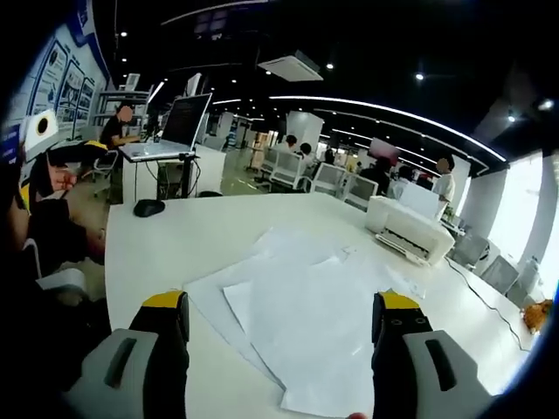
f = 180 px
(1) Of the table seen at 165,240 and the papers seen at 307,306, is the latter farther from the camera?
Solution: No
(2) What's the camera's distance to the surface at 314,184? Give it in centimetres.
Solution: Roughly 271.6 cm
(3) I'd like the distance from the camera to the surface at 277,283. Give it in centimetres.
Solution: Roughly 32.6 cm
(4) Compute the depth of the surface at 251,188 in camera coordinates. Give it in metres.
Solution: Roughly 3.719 m
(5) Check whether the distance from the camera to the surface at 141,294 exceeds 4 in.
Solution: Yes
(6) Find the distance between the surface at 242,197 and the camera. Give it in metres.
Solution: Roughly 0.716 m
